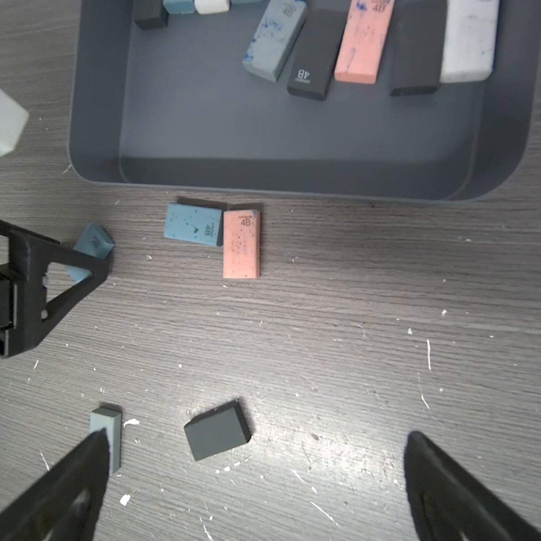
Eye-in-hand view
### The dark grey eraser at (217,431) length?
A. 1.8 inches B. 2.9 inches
A

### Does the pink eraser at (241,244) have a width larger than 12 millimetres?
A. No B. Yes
B

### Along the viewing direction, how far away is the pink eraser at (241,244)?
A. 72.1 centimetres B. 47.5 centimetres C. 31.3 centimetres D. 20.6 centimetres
D

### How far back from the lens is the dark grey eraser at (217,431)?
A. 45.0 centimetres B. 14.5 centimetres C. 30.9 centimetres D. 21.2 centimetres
D

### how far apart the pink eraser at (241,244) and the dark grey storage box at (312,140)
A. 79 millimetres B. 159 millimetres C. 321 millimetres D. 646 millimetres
A

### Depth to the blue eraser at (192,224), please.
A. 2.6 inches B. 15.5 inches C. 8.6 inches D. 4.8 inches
C

